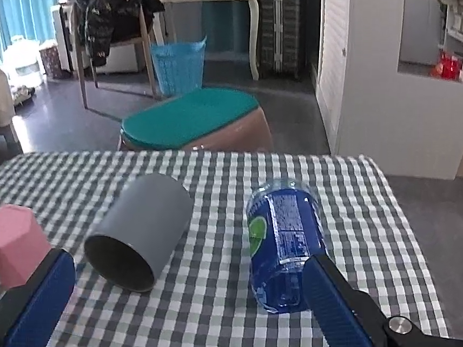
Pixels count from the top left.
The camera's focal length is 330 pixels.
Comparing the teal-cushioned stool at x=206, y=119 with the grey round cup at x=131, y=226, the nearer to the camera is the grey round cup.
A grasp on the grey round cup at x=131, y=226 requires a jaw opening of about 7 cm.
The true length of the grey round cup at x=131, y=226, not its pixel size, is 12 cm.
